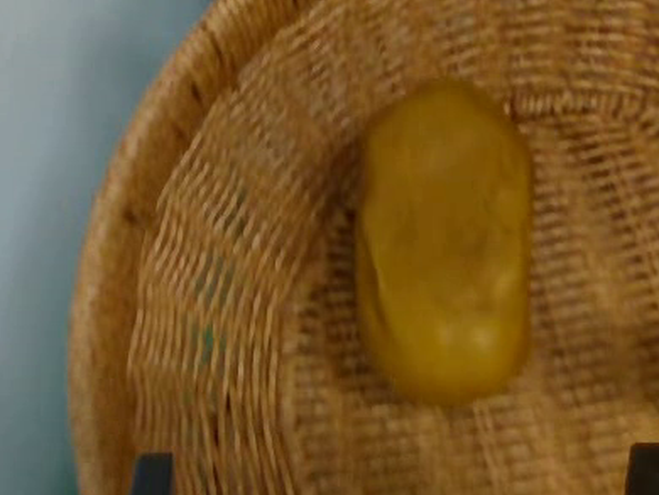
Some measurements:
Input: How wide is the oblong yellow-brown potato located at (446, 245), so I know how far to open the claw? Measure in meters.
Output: approx. 0.044 meters
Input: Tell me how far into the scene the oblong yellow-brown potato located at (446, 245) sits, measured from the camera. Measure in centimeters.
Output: approx. 25.8 centimeters
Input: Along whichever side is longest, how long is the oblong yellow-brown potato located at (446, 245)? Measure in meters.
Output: approx. 0.088 meters
